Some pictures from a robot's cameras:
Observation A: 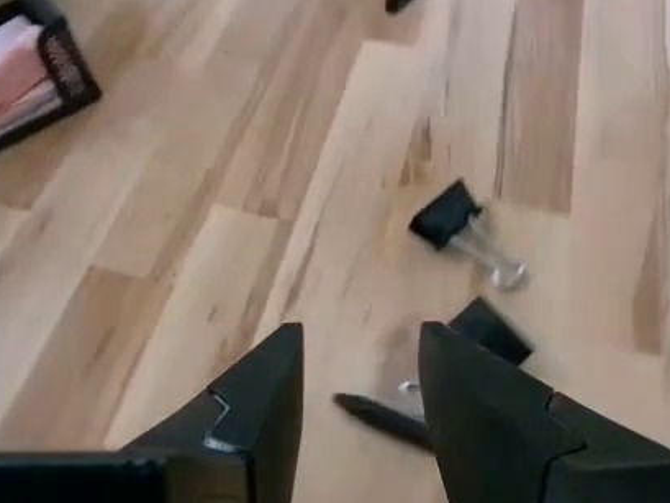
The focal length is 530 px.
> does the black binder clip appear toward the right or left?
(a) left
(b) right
b
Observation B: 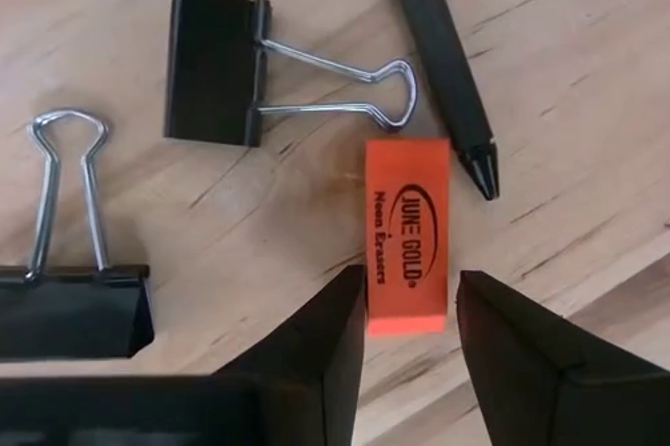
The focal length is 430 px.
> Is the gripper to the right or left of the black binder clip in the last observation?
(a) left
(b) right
b
